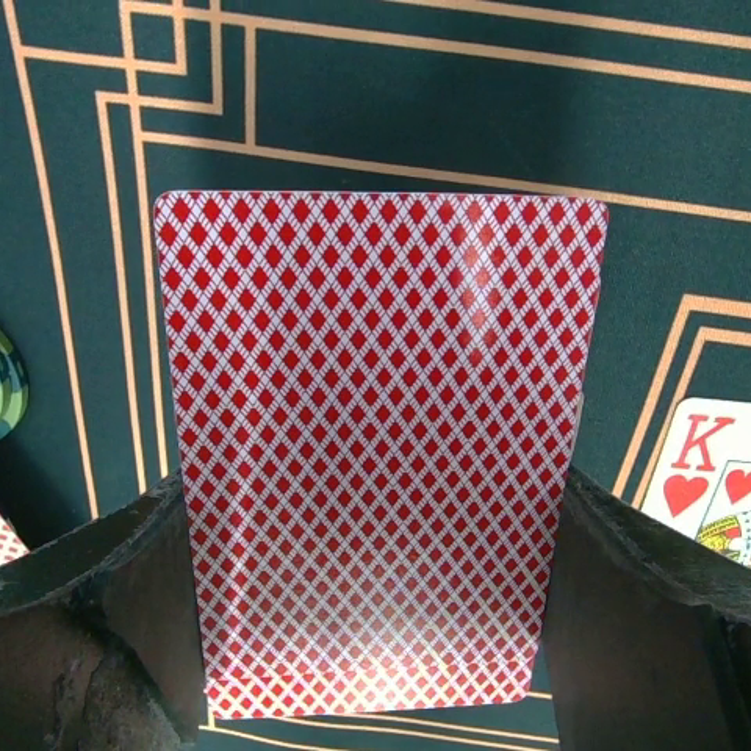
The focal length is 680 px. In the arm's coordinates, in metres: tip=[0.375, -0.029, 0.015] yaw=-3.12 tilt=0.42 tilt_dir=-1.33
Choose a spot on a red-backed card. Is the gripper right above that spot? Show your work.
Red-backed card: at (377, 313)
Spot straight below the gripper: (381, 460)
Error right in the picture ≈ 0.002 m
Error up in the picture ≈ 0.049 m
Picture right, in the arm's axes = (cos(yaw), sin(yaw)) = (cos(-3.12), sin(-3.12)) = (-1.000, -0.022)
Picture up, in the arm's axes = (-sin(yaw), cos(yaw)) = (0.022, -1.000)
Move = error right × picture right + error up × picture up = 0.002 × (-1.000, -0.022) + 0.049 × (0.022, -1.000) = (-0.001, -0.049) m
Target = tip + move = (0.375, -0.029) + (-0.001, -0.049) = (0.374, -0.078) m
Length of the move = √((-0.001)² + (-0.049)²) = 0.049 m
Lined up (within 0.02 m)? 0.049 ≥ 0.02, so no
